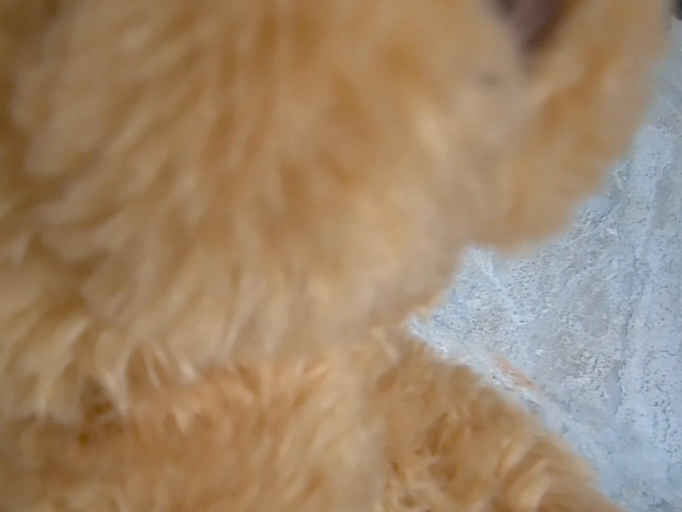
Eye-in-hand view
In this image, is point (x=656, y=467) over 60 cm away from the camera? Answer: No.
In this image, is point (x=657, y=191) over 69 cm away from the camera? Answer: No.
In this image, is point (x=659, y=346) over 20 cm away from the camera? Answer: Yes.
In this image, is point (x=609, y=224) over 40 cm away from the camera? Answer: No.
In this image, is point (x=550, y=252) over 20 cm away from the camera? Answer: Yes.
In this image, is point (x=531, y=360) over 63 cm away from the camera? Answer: No.
